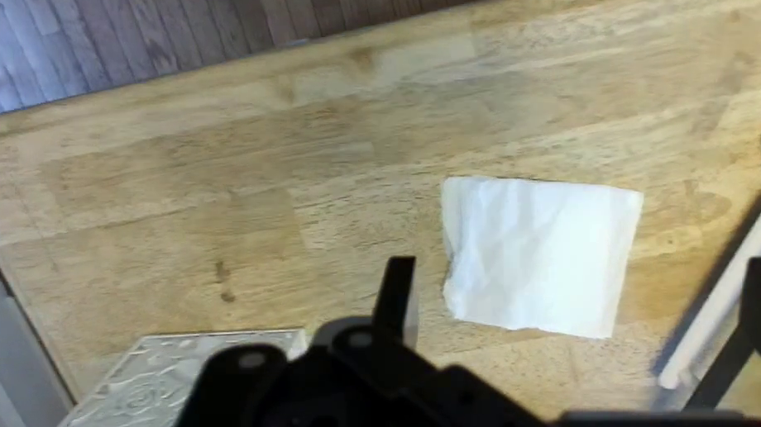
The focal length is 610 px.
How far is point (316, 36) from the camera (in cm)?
123.5
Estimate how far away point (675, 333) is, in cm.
55.7
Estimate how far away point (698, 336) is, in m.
0.536
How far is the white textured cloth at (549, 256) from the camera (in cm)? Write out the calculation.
True span ≈ 15.8 cm
Opposite edges: (445, 246), (626, 264)
Span in pixels = √((626 − 445)² + (264 − 246)²) = 182 px
Depth = focal length × true span / span in pixels = 610 × 15.8 / 182 = 53.0 cm
